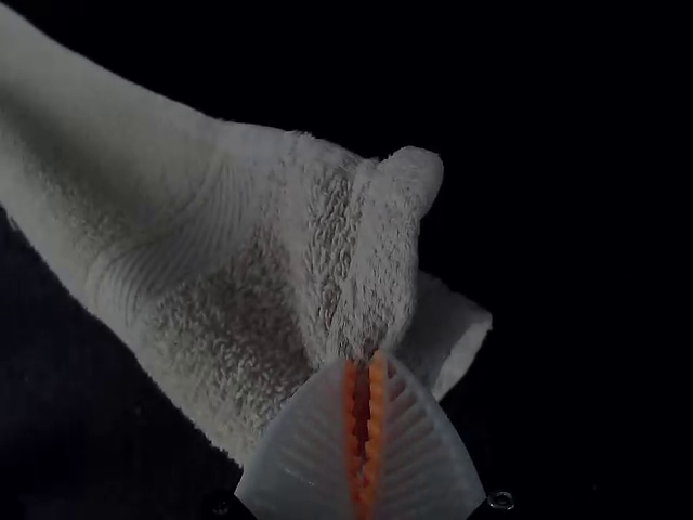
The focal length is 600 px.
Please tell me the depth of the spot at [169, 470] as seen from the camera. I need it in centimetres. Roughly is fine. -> 26
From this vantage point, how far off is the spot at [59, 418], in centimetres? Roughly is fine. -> 30
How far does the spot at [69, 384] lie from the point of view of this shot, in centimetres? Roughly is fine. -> 30
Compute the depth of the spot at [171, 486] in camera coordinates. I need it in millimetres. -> 262
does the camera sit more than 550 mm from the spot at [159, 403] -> nope
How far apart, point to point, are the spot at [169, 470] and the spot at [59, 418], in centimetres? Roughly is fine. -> 9
